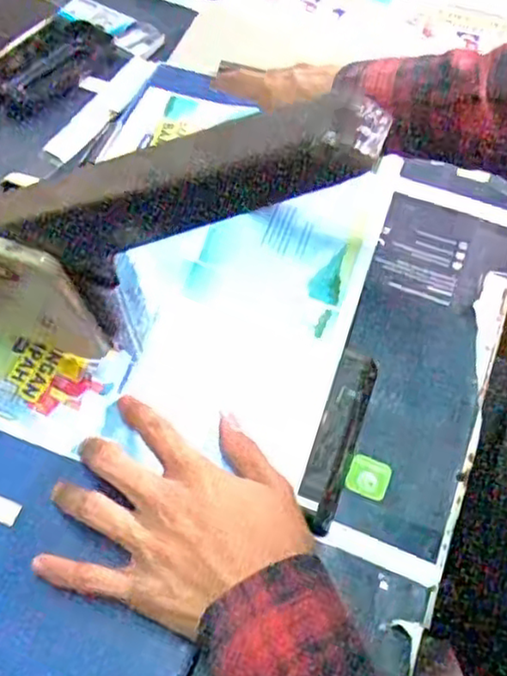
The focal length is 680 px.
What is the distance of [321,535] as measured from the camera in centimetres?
42.0

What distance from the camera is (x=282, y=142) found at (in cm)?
21.4

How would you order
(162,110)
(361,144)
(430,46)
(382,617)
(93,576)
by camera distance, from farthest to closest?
(430,46)
(162,110)
(382,617)
(93,576)
(361,144)

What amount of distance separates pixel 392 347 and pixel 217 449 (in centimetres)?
15.3

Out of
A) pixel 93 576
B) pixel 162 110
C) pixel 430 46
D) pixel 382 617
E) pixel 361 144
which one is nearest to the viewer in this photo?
pixel 361 144

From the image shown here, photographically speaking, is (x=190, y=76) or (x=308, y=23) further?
(x=308, y=23)

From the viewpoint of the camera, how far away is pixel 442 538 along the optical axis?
16.59 inches

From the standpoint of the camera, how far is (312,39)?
0.65 meters

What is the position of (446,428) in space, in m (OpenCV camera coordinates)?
(0.128, 0.060, 0.457)

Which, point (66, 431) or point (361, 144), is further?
point (66, 431)

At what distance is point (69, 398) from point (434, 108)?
0.28 metres

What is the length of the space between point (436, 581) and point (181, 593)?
0.525 feet

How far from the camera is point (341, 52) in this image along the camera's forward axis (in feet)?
2.12

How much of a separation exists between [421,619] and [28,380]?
10.92 inches

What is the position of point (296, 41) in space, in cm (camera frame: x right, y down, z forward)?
(4.3, -29.3, 65.7)

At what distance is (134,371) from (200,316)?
56 mm

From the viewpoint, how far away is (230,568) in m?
0.34

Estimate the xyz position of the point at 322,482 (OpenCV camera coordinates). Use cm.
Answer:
(4.2, 8.6, 41.7)

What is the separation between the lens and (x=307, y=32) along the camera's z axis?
0.65 meters

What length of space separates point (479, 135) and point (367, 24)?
293mm

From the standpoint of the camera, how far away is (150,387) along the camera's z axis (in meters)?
0.43

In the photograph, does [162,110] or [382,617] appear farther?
[162,110]

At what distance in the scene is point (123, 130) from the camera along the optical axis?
54.2cm
